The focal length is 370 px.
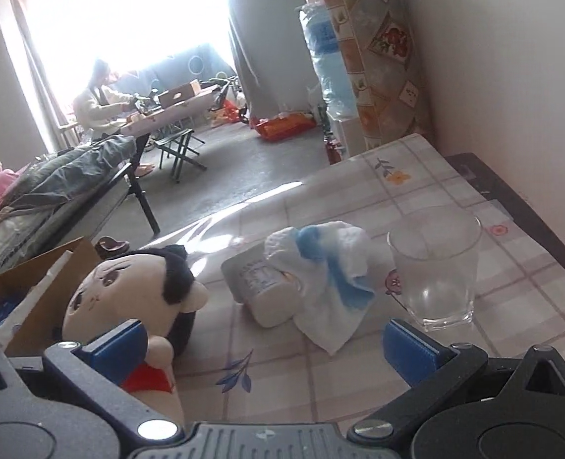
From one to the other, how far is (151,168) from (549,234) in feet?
9.647

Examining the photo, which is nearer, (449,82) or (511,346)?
(511,346)

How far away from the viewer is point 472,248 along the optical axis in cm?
23.4

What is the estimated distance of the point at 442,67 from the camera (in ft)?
2.553

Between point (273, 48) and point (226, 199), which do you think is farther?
point (273, 48)

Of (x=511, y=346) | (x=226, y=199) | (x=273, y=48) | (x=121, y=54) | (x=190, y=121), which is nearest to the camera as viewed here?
(x=511, y=346)

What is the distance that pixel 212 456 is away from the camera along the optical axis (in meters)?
0.049

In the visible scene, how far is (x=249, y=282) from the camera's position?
34.3cm

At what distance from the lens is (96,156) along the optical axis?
1278 millimetres

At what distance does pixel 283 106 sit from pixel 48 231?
207.0 cm

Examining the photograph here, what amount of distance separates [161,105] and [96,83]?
0.789m

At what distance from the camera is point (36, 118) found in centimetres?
265.6

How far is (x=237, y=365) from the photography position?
31.2 centimetres

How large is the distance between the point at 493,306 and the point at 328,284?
0.155 m

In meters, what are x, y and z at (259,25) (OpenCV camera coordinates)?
(-0.150, -1.477, 2.393)

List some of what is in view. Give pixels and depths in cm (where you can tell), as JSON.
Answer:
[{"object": "box", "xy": [36, 283]}, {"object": "doll", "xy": [131, 288], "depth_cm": 29.0}, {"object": "clear drinking glass", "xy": [438, 263]}]

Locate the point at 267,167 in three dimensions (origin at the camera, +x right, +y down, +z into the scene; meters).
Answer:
(-0.086, -0.358, 2.120)

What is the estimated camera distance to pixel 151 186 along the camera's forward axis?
2.522m
